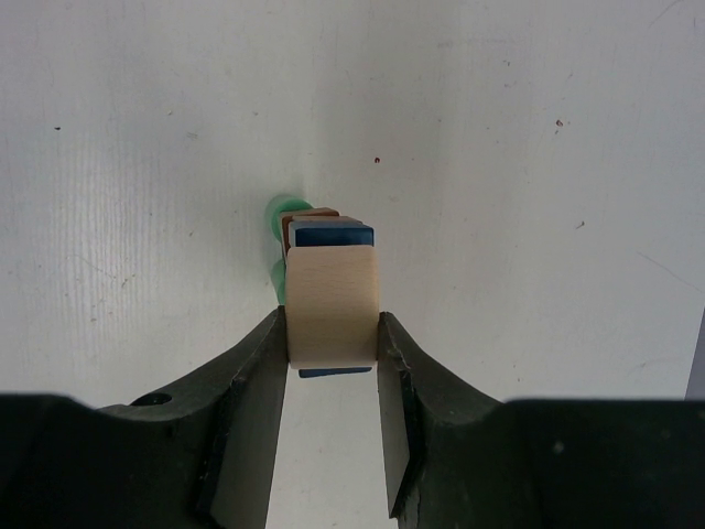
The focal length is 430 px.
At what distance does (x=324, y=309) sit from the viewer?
13.5 cm

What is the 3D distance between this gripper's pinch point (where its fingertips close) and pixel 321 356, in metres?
0.016

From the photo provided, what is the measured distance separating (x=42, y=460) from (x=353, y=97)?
311 mm

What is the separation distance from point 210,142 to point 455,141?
183 millimetres

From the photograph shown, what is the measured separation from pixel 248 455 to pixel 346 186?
25.6 cm

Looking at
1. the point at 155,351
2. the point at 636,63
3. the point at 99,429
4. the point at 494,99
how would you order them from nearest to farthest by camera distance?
the point at 99,429 < the point at 155,351 < the point at 494,99 < the point at 636,63

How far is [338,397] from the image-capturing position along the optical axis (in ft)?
1.175

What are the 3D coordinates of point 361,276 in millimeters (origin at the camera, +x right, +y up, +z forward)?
(3, -2, 138)

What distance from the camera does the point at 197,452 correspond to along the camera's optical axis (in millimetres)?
61

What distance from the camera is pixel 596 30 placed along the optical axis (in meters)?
0.348

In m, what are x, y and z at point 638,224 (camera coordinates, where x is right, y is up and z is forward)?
(0.266, 0.044, 0.399)

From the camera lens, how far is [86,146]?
0.904ft

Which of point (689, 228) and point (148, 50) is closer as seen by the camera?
point (148, 50)

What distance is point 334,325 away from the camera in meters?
0.135

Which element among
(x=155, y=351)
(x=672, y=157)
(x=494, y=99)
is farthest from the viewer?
(x=672, y=157)

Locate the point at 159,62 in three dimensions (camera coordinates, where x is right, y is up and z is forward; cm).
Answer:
(-12.5, 13.5, 27.6)

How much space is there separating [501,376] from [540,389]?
0.048 meters

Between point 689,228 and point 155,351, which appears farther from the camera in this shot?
point 689,228

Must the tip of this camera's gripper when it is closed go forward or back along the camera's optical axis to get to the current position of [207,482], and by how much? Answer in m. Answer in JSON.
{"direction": "back", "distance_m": 0.084}

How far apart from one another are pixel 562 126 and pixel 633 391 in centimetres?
28.4

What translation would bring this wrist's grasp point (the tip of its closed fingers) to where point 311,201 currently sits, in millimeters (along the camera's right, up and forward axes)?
(-24, 68, 170)

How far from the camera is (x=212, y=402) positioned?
0.231 feet

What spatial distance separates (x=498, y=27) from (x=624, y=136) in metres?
0.152

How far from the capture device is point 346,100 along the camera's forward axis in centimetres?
31.1

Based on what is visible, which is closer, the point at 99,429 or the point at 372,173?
the point at 99,429

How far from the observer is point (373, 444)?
0.376 meters

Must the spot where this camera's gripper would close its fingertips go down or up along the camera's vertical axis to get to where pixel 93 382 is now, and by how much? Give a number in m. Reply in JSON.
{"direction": "down", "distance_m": 0.064}
